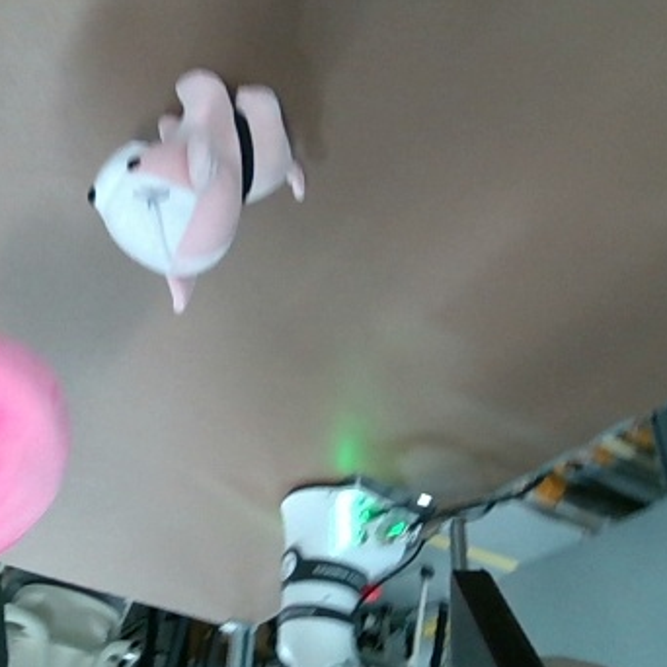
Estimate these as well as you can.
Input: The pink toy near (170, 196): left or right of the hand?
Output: Relative to the end effector, the pink toy near (170, 196) falls on the left.
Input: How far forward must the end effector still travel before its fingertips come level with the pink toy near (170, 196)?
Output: The gripper's remaining advance to be level with the pink toy near (170, 196) is 15.8 inches.
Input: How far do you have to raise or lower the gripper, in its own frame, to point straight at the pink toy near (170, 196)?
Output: From the hand camera's perspective, the pink toy near (170, 196) is offset from the gripper centerline by 3.7 inches up.
